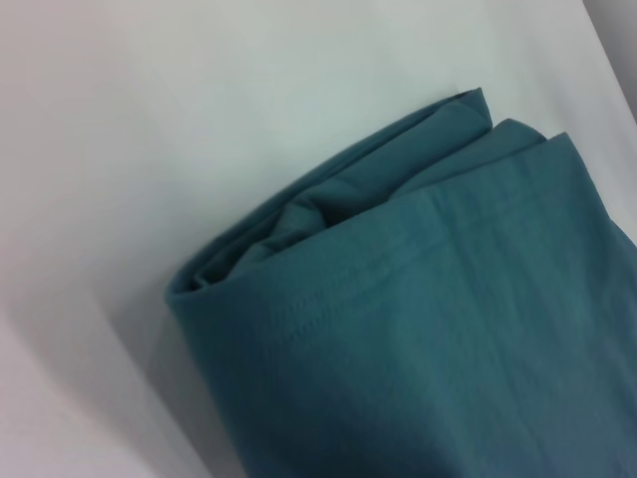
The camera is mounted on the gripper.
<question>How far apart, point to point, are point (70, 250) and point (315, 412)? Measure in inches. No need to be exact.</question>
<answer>3 in.</answer>
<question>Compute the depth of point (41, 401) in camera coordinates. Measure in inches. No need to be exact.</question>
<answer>6 in.</answer>
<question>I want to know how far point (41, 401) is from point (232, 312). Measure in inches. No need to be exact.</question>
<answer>2 in.</answer>
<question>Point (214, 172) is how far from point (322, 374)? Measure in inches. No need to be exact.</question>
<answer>3 in.</answer>
